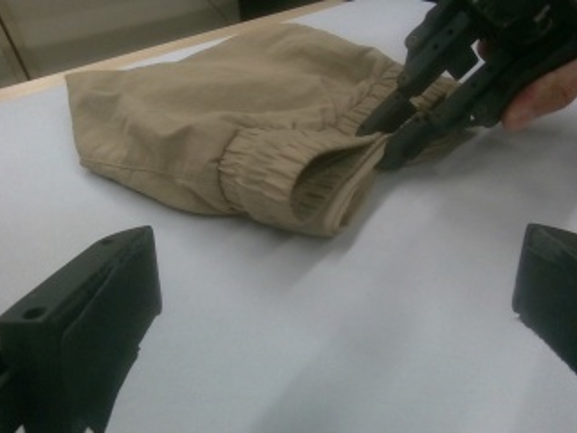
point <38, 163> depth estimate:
274 mm
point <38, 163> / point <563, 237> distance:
304 mm
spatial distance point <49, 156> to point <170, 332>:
188 mm
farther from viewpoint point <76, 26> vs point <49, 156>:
point <76, 26>
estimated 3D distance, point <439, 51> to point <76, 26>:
1486 mm
